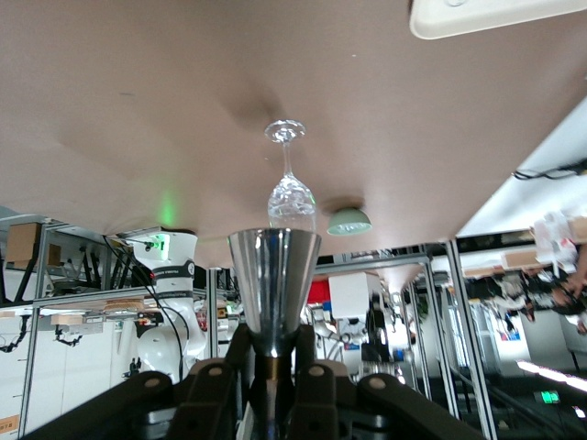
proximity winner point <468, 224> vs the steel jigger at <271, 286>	steel jigger at <271, 286>
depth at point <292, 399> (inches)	5.4
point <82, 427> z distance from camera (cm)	9.0
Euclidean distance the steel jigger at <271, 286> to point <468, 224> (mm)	1428
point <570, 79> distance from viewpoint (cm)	53.4
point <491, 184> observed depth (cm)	95.7
